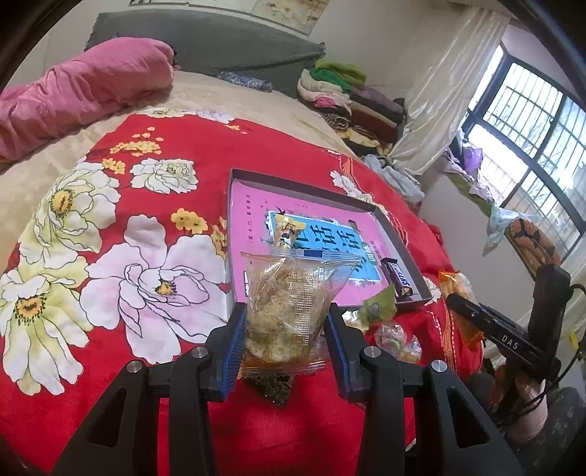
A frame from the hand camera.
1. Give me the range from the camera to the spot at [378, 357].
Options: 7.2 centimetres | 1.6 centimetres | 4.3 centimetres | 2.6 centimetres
7.2 centimetres
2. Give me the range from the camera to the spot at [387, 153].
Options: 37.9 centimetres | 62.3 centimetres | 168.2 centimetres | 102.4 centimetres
168.2 centimetres
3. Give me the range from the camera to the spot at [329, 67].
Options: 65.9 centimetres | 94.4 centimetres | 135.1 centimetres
135.1 centimetres
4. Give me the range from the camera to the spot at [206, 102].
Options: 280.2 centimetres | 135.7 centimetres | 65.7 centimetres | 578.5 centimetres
65.7 centimetres
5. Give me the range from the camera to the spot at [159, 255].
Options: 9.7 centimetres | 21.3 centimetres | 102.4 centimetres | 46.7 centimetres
21.3 centimetres
